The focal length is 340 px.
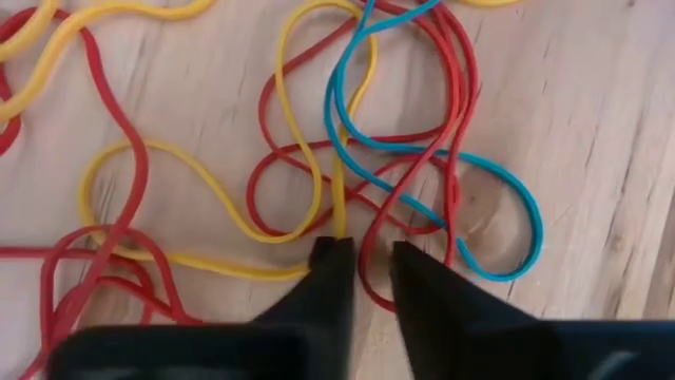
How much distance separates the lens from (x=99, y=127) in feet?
0.330

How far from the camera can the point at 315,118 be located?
0.343 ft

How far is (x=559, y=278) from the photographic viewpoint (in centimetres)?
11.1

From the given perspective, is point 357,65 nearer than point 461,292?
No

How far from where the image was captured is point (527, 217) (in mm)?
110

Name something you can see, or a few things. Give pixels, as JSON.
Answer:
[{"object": "yellow strand", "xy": [340, 216]}, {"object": "red strand", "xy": [369, 234]}]

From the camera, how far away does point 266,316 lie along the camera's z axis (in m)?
0.060

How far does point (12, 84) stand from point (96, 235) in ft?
0.164

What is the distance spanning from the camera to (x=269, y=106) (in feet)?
0.341

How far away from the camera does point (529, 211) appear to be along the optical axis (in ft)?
0.357

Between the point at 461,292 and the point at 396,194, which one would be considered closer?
the point at 461,292

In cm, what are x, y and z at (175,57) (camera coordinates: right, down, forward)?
(-5.0, -4.0, 10.2)

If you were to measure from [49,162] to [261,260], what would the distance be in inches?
2.70

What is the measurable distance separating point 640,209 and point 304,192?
0.112 metres

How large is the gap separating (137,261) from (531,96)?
5.25 inches

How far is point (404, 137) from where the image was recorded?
0.106 metres

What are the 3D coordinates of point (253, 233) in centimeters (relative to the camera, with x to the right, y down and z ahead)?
(-2.7, 1.3, 10.2)
